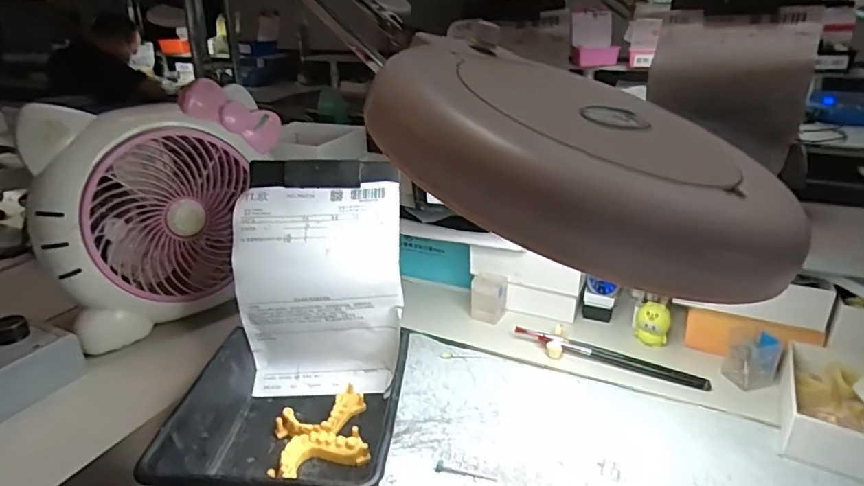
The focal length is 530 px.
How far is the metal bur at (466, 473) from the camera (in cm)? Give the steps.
Edge pixels: (434, 468), (497, 478)
True span ≈ 5.0 cm
Span in the image = √((497 − 434)² + (478 − 468)²) = 64 px
Distance = focal length × true span ÷ span in the image = 530 × 5.0 ÷ 64 = 41.4 cm
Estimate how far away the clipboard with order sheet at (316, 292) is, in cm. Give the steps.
Edge pixels: (362, 160), (361, 392)
True span ≈ 21.6 cm
Span in the image = √((362 − 361)² + (392 − 160)²) = 232 px
Distance = focal length × true span ÷ span in the image = 530 × 21.6 ÷ 232 = 49.3 cm
